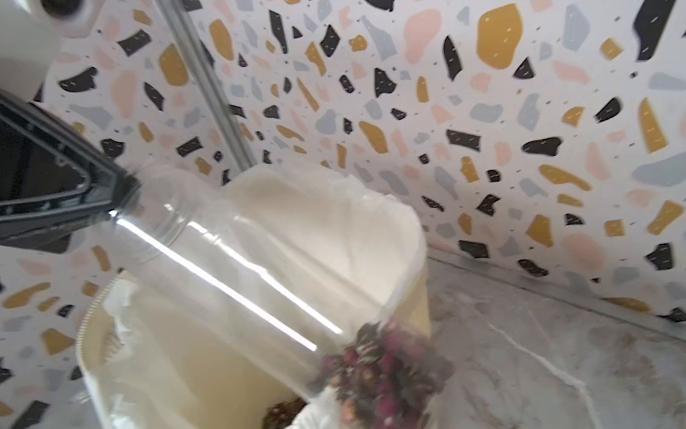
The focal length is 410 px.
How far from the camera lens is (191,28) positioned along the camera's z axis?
816 mm

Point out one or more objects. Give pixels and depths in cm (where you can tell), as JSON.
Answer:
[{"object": "moldy dried flower tea", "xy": [383, 376], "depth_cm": 17.0}, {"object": "tall clear jar", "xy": [229, 281]}]

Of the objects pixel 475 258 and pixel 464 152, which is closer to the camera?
pixel 464 152

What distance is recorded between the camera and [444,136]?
60.5cm

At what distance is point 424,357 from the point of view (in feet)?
0.56

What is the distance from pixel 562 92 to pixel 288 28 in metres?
0.41

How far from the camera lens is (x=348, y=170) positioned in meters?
0.79

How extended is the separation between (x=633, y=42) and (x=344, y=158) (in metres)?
0.47

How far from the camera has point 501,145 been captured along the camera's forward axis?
55.5 centimetres

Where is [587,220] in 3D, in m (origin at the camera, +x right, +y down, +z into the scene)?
(0.328, 0.009, 0.531)

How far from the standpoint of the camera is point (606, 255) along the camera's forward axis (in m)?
0.54

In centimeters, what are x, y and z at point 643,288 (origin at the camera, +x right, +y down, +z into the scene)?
(41.3, 9.4, 52.7)

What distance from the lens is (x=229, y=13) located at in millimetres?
741

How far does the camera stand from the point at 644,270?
1.685 ft

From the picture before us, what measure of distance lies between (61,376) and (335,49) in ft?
2.33

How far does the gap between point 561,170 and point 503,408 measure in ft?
0.95

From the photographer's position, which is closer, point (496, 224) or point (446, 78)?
point (446, 78)

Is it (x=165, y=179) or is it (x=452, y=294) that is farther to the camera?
(x=452, y=294)
